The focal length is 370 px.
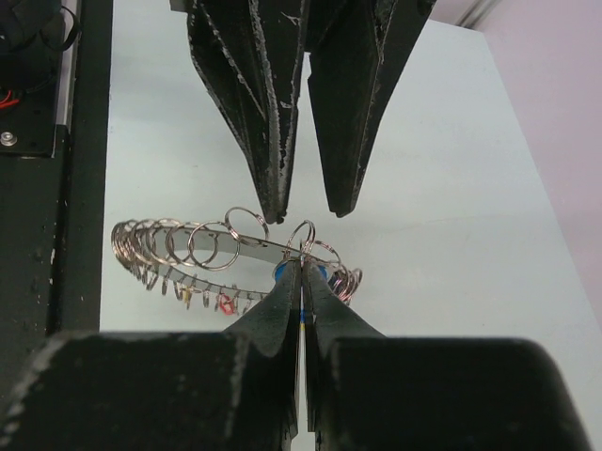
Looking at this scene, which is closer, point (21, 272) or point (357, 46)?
point (357, 46)

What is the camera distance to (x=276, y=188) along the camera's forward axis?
0.437 feet

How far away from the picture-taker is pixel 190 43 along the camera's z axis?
0.146 meters

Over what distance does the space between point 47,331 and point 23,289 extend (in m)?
0.045

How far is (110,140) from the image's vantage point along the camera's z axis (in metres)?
0.417

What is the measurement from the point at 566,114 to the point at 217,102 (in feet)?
2.259

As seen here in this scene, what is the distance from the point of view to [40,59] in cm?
38.7

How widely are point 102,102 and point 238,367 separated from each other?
19.18 inches

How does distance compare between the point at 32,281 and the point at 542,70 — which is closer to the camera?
the point at 32,281

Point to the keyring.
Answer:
(188, 246)

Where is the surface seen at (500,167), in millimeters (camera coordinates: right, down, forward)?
(342, -106, 639)

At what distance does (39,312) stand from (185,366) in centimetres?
38.6

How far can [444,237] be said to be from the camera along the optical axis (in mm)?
539

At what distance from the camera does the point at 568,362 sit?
0.534m

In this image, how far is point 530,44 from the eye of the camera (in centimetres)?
67.6

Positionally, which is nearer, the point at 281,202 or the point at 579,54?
the point at 281,202

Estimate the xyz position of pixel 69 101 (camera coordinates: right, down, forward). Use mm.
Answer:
(-268, -144, 413)

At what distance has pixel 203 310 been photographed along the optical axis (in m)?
0.386
